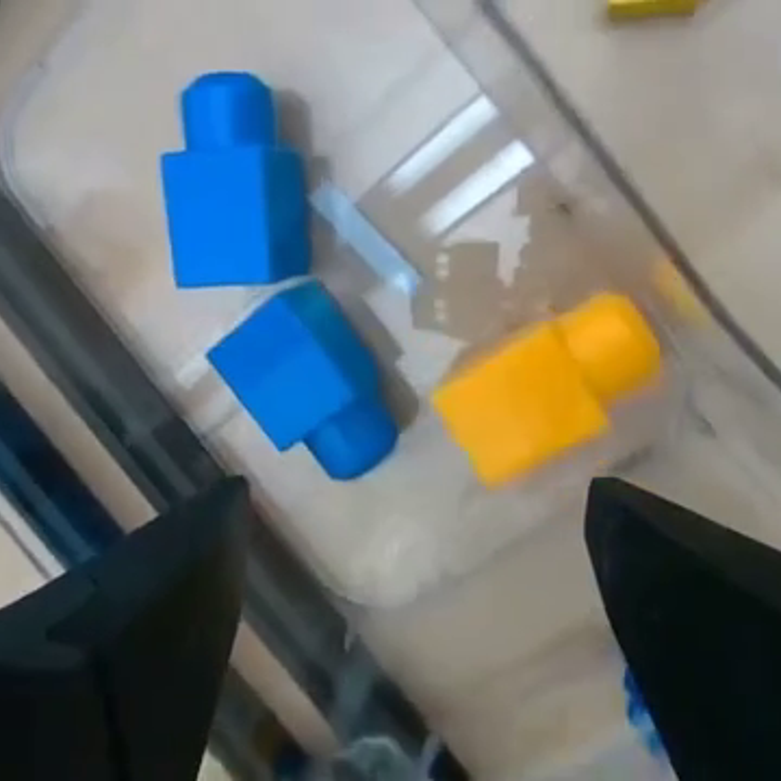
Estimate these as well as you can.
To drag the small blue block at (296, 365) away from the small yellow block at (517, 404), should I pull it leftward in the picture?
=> yes
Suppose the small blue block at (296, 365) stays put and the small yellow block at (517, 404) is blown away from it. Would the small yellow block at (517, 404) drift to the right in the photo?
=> yes
